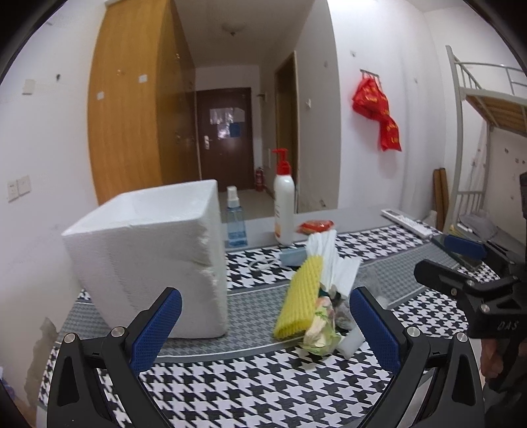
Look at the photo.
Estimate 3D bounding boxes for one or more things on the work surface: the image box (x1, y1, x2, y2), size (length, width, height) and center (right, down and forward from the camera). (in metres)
crumpled plastic wrapper: [301, 296, 342, 356], [0.065, 0.038, 0.041], [0.070, 0.134, 0.195] m
yellow foam net: [273, 256, 323, 339], [0.107, 0.040, 0.058], [0.051, 0.109, 0.239] m

